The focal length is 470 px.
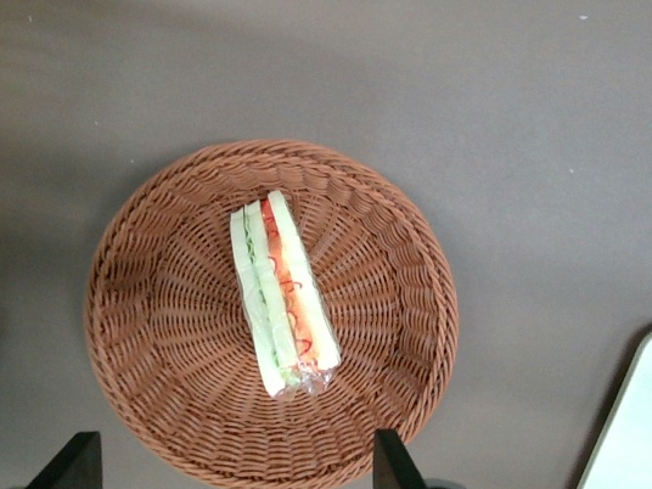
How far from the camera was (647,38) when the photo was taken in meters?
0.389

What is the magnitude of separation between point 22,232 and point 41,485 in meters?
0.364

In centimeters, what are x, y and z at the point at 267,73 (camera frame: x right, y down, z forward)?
(-4.8, -14.0, 38.5)

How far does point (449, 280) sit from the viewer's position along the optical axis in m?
0.360

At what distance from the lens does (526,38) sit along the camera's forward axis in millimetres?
387

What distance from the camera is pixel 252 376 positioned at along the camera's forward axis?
0.415 metres

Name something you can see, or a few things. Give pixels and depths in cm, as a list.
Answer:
- reddish-brown wicker basket (156,319): 40.6 cm
- sandwich (281,297): 31.5 cm

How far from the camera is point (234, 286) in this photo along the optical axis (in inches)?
15.38

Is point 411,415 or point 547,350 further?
point 547,350

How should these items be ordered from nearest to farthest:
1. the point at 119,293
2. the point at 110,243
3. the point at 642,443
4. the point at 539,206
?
1. the point at 110,243
2. the point at 119,293
3. the point at 539,206
4. the point at 642,443

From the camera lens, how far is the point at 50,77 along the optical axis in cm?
38.1

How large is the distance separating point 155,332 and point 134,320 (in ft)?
0.078

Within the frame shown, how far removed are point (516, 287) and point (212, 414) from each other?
0.970 ft

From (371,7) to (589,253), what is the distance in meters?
0.278

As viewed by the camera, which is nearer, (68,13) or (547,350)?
(68,13)

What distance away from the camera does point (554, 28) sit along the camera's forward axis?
0.386 m

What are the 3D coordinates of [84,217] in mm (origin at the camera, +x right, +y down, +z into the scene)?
(-210, -24, 401)

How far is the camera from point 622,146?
15.87 inches
